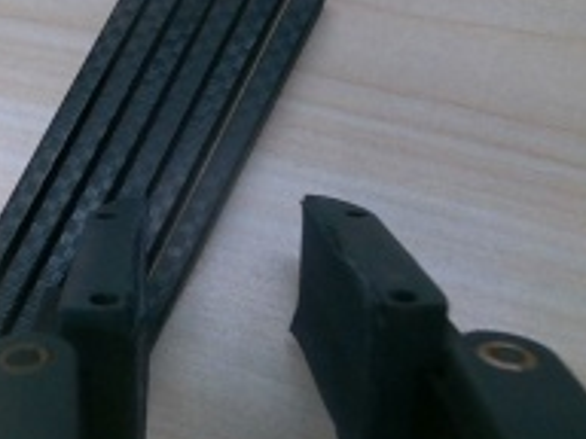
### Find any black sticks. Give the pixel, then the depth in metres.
(178, 102), 0.126 meters

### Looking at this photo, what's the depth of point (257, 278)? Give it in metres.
0.120 meters

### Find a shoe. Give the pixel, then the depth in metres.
Shoe not visible

